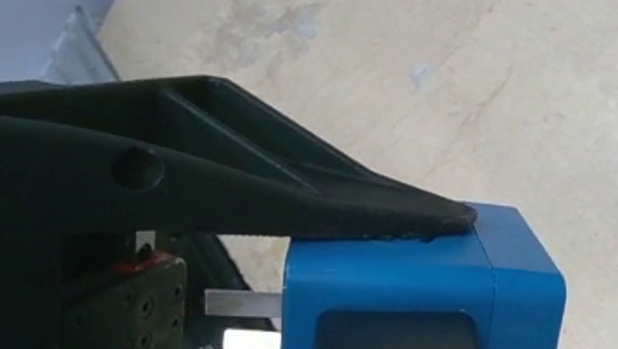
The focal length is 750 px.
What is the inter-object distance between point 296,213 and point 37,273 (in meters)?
0.055

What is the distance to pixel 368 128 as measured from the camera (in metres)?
0.460

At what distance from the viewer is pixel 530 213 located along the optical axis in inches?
14.51

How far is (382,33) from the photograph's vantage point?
46.8 centimetres

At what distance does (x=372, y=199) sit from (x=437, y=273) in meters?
0.027

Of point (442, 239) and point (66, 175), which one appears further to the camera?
point (442, 239)

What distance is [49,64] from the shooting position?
2.491 ft

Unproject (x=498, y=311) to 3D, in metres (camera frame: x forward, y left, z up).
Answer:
(0.145, -0.038, -0.027)

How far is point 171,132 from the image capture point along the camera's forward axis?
0.599ft

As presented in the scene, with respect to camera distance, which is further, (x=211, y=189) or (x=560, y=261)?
(x=560, y=261)

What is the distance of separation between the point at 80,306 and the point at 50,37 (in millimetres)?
616

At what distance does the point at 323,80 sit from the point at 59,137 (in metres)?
0.370

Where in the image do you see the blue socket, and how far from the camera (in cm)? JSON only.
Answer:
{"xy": [511, 304], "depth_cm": 14.4}

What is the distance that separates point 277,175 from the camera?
17.2cm

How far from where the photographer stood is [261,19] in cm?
55.4

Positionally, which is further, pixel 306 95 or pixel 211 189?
pixel 306 95

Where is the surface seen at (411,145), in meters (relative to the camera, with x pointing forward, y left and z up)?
(0.433, -0.060, 0.016)

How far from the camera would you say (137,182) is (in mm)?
147
